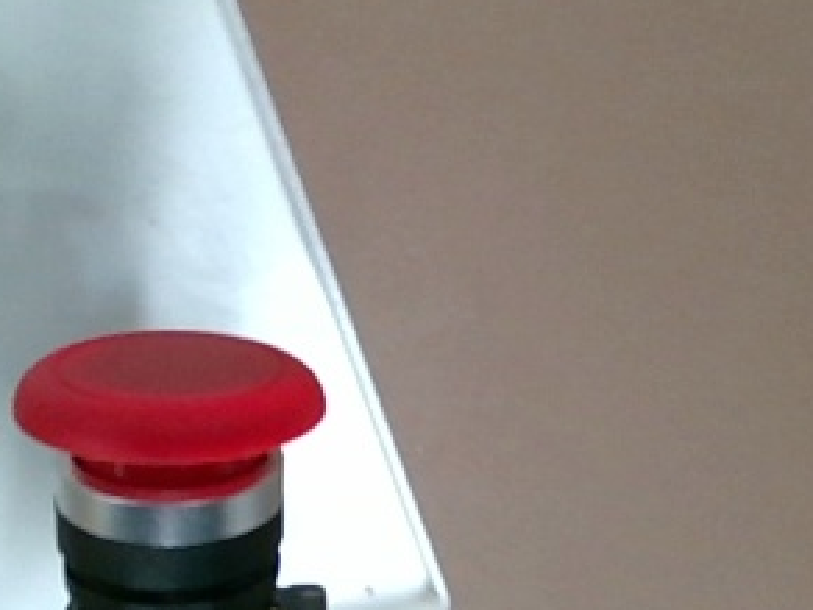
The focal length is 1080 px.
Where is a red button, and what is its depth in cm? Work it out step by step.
Location: (157, 413)
Opposite edges: (15, 415), (321, 415)
Apparent size = 321 − 15 = 306 px
Actual size ≈ 3.9 cm
Distance from the camera = focal length × actual size / apparent size = 1080 × 3.9 / 306 = 13.8 cm
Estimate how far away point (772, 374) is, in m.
0.394
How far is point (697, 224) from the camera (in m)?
0.384
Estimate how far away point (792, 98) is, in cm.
38.4
